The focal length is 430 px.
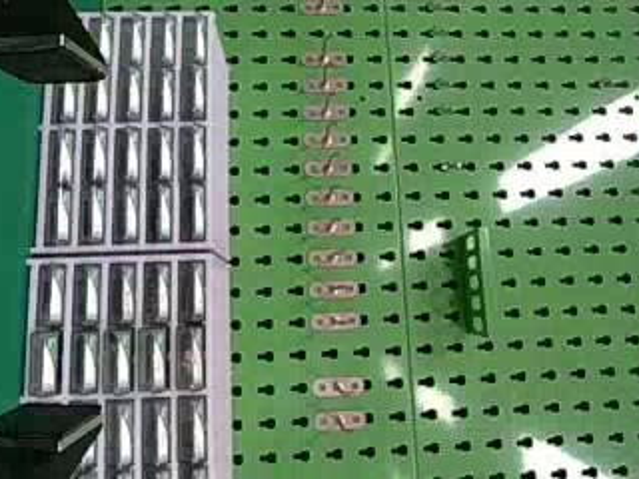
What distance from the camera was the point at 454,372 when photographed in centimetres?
67.7

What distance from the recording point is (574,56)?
2.567 ft

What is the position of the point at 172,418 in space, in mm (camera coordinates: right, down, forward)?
(-172, 209, 499)

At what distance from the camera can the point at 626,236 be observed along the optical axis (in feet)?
2.40

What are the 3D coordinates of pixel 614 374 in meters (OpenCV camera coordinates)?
(0.478, 0.219, 0.695)

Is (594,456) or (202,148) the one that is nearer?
(202,148)

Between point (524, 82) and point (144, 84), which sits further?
point (524, 82)

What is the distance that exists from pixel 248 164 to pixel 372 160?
0.678ft

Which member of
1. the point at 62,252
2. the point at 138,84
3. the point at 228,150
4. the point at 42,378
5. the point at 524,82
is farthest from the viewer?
the point at 524,82

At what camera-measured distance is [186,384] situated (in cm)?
50.4

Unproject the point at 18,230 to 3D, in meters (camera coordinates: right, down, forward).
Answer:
(-0.356, -0.011, 0.504)

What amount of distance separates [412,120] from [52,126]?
543 mm

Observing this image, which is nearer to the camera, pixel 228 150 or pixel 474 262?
pixel 474 262

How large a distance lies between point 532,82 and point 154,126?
2.111 ft

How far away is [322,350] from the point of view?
67.1 centimetres

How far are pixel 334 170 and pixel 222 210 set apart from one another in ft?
0.66

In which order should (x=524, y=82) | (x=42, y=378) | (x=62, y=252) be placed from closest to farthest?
1. (x=42, y=378)
2. (x=62, y=252)
3. (x=524, y=82)

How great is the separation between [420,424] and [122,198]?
1.772 feet

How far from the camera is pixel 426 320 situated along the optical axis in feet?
2.31

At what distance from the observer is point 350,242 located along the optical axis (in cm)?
70.2

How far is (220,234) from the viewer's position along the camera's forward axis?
0.61 meters

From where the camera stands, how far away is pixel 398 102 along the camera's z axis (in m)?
0.75

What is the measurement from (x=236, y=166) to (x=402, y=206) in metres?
0.28
